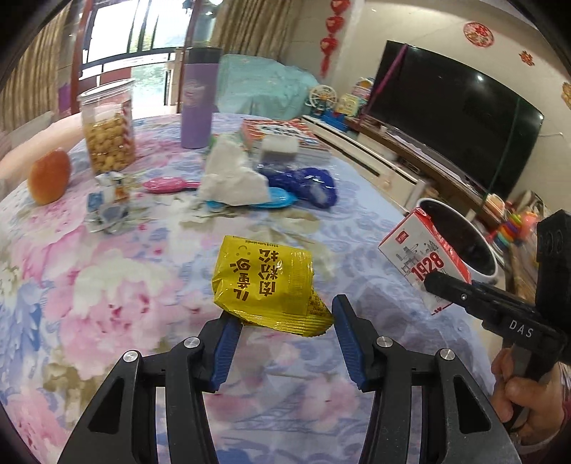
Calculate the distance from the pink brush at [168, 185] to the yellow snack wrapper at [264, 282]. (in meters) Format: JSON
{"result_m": 0.225}
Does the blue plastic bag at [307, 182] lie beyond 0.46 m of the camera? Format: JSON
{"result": false}
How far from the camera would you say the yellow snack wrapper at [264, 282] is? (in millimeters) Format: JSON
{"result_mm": 103}
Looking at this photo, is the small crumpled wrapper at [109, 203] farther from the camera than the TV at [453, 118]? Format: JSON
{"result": false}
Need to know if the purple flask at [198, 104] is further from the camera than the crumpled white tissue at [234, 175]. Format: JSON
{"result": true}
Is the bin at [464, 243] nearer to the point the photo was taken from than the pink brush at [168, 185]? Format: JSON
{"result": false}
